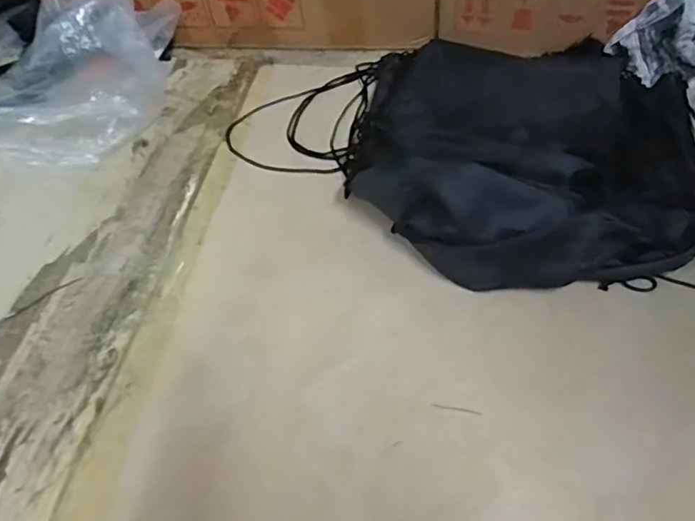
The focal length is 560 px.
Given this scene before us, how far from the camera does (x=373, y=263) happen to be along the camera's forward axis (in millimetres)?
604

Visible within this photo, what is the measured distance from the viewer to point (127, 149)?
0.750 metres

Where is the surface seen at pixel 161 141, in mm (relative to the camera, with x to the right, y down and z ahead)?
(-228, -152, 765)

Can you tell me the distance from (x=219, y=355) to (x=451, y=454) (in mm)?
227

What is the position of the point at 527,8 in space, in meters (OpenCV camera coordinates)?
(0.278, -0.387, 0.821)

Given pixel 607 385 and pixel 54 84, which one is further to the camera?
pixel 54 84

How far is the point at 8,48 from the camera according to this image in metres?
0.907

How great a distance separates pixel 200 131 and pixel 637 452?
2.089 ft

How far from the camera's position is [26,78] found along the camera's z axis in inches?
32.72

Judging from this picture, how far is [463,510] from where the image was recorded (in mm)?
430

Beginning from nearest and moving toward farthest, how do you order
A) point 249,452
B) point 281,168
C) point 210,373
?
point 249,452
point 210,373
point 281,168

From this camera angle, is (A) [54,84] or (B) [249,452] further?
(A) [54,84]

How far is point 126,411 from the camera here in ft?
1.681

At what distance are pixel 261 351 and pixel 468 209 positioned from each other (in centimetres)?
23.4

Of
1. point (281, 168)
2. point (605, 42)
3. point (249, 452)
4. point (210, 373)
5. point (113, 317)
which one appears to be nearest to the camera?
point (249, 452)

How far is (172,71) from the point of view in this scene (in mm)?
877

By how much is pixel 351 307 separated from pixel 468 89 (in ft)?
1.233

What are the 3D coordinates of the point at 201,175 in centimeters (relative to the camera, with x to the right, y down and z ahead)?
(-16.9, -10.3, 72.1)

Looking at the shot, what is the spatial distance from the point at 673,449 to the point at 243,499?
1.152ft

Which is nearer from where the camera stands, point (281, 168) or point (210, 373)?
point (210, 373)

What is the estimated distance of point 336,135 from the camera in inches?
29.64

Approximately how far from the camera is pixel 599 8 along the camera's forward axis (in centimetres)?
78.0

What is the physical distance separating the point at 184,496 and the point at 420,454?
18.2 centimetres
